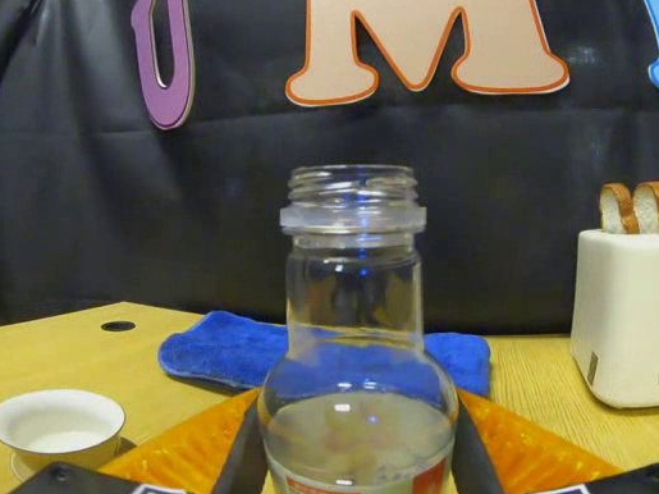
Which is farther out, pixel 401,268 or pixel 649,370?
pixel 649,370

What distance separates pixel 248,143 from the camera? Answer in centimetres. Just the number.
57.0

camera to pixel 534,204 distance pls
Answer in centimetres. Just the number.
45.9

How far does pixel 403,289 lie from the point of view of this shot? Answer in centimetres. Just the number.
11.0

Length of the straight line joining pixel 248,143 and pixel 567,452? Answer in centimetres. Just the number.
56.6

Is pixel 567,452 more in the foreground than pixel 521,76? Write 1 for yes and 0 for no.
1

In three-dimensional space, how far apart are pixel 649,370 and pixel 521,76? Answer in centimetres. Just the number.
40.8

